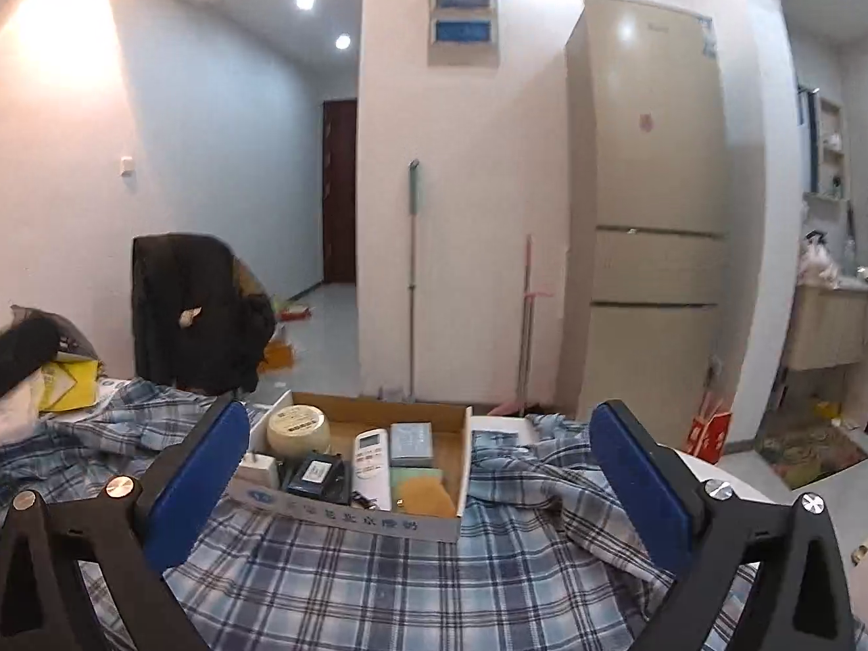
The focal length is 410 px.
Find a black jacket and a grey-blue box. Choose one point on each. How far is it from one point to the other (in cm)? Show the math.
Black jacket: at (195, 319), depth: about 142.9 cm
Grey-blue box: at (411, 444), depth: about 43.3 cm
Gap in the image plane: about 87.0 cm
Depth gap = 142.9 - 43.3 = 99.6 cm
Straight-line distance = sqrt(gap in the image plane^2 + depth gap^2) = sqrt(87.0^2 + 99.6^2) = 132.2 cm
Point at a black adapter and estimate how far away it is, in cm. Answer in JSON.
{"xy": [316, 472], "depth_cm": 35.6}
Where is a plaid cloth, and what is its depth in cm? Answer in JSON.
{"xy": [352, 600], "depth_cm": 24.4}
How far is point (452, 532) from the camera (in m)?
0.31
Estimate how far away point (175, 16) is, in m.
1.78
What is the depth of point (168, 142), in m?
2.02
